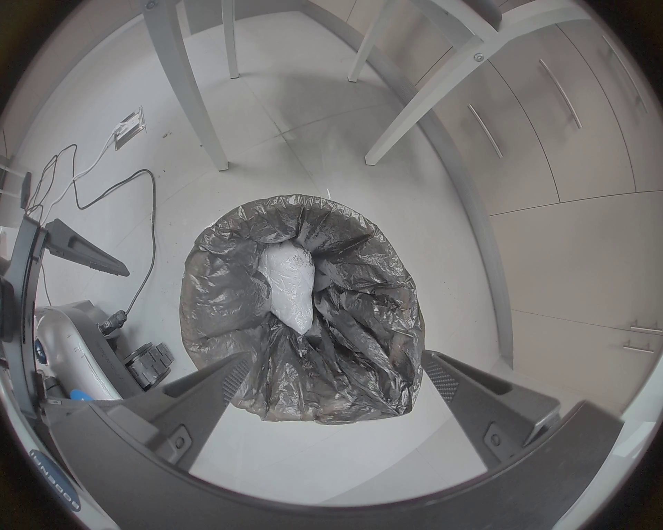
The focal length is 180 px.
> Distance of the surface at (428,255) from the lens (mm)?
495 millimeters.
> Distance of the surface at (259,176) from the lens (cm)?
36.8 centimeters.
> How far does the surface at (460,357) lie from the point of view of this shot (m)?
0.564 meters.
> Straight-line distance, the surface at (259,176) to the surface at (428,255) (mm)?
502 millimeters.
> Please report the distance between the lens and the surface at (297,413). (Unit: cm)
14.9 centimeters.
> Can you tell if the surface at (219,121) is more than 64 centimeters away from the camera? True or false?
False.
